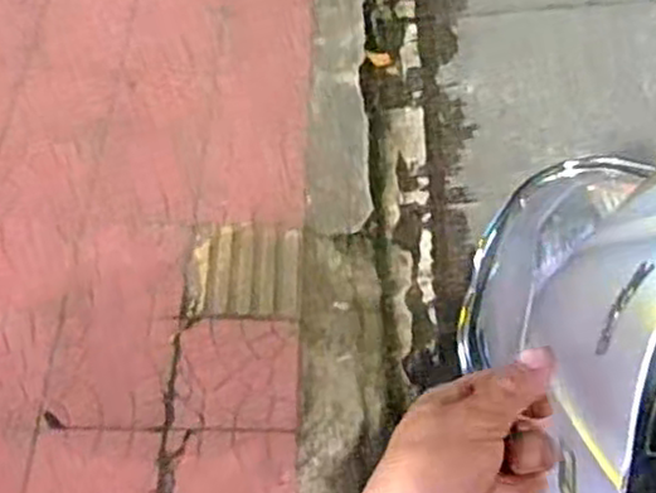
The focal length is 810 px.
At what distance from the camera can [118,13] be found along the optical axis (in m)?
2.213

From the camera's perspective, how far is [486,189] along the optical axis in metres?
1.957

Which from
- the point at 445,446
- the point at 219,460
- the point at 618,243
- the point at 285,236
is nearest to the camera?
the point at 445,446

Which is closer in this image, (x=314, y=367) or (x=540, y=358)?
(x=540, y=358)

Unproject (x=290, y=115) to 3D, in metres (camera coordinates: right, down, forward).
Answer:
(-0.095, -0.328, 2.043)

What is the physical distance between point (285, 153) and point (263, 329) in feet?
1.615

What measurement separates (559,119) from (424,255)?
53.6 centimetres

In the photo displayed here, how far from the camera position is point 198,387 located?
1.593m

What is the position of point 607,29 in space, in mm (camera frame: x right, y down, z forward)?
(764, -592, 2240)

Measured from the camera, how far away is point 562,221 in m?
1.116

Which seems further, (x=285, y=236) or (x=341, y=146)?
(x=341, y=146)

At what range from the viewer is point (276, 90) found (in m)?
2.088

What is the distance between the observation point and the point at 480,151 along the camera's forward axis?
2.032 metres

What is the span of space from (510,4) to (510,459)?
6.890ft

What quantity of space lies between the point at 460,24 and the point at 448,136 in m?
0.425

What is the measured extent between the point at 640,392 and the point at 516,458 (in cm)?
20.0

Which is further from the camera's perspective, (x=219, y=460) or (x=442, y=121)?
(x=442, y=121)

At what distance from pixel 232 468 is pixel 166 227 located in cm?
57.6

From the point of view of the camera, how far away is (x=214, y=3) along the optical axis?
2.271 metres

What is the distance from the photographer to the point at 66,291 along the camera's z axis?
1699 millimetres

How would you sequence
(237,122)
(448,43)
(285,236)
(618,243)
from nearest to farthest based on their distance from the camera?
(618,243) → (285,236) → (237,122) → (448,43)

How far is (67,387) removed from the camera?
1.592m

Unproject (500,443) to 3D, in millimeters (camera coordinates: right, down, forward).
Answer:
(92, 105, 435)
